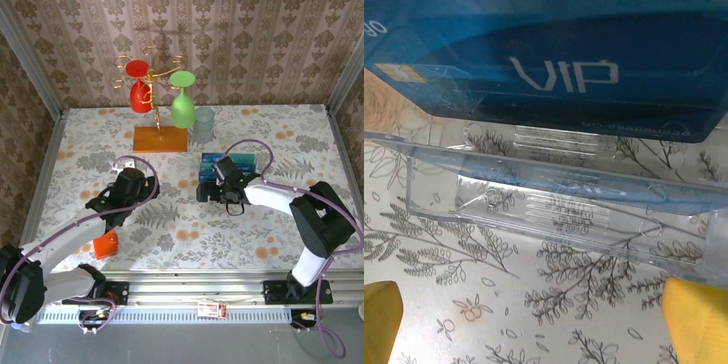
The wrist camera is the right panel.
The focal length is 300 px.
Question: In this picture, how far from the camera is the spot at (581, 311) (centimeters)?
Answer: Roughly 11.6 cm.

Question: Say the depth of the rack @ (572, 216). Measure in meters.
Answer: Roughly 0.115 m.

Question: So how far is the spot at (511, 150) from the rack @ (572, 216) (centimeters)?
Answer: Roughly 3.6 cm.

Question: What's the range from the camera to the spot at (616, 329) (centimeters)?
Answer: Roughly 11.3 cm.

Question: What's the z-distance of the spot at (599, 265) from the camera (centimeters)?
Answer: Roughly 11.3 cm.

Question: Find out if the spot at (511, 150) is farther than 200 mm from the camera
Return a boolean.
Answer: False

